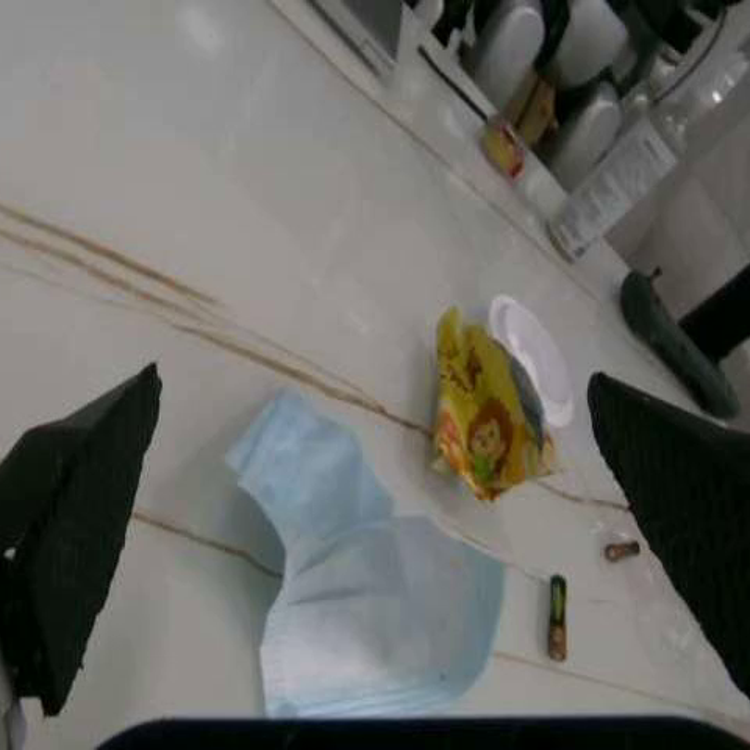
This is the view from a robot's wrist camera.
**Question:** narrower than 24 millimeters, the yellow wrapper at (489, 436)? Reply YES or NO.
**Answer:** NO

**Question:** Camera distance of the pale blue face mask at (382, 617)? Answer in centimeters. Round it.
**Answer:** 23

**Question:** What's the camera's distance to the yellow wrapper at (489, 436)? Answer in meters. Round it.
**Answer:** 0.30

